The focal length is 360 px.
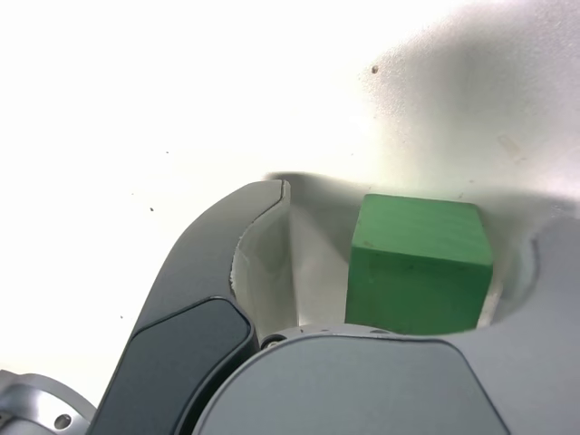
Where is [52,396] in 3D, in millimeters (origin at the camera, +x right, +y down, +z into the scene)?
(-195, 148, 290)

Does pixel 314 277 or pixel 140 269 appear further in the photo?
pixel 140 269

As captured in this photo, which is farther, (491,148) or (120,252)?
(120,252)

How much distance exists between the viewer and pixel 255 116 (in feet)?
0.445

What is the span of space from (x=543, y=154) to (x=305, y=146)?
7.9 cm

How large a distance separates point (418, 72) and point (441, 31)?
13 mm

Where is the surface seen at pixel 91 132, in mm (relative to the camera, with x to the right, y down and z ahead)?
(-91, -40, 163)

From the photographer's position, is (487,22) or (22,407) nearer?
(487,22)

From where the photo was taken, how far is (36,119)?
0.554ft

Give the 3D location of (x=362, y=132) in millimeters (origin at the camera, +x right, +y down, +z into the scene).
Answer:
(27, -31, 127)

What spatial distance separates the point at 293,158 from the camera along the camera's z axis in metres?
0.139

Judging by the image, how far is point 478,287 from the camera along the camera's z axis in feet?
0.337

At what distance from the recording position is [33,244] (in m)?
0.217

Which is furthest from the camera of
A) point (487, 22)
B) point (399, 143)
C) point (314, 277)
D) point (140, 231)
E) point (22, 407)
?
point (22, 407)

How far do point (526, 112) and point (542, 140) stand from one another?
0.037 feet

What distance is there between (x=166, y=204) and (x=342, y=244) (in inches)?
3.38

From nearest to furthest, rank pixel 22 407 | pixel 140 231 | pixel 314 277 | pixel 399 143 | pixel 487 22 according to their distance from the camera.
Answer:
pixel 487 22, pixel 399 143, pixel 314 277, pixel 140 231, pixel 22 407

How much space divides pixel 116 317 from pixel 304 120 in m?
0.184

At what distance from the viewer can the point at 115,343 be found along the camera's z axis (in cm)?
24.4

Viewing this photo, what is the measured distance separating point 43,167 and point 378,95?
172 millimetres

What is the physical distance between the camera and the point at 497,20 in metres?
0.100

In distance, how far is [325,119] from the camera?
12.8 centimetres

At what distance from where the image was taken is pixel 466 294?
0.343 feet
